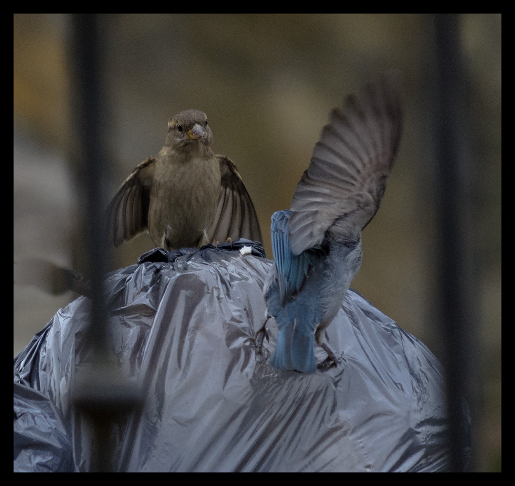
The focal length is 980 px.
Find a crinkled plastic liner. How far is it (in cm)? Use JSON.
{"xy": [230, 379], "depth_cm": 69.6}
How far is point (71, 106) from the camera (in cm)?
44.4
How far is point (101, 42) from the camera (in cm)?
44.4
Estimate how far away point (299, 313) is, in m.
0.730
